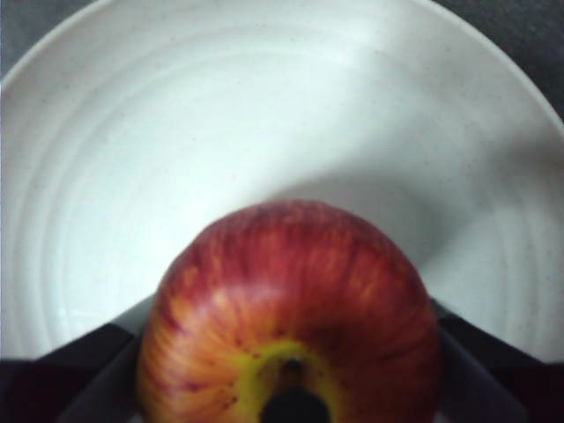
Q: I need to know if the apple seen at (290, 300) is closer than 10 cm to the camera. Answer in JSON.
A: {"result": true}
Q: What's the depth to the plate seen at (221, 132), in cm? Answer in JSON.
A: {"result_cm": 13.2}
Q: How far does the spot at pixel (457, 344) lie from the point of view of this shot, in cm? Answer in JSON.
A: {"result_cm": 7.8}
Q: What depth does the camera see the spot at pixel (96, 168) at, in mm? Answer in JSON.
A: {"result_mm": 130}
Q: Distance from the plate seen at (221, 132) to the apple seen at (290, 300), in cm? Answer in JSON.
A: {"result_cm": 7.7}
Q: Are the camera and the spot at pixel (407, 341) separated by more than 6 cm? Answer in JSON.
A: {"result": true}
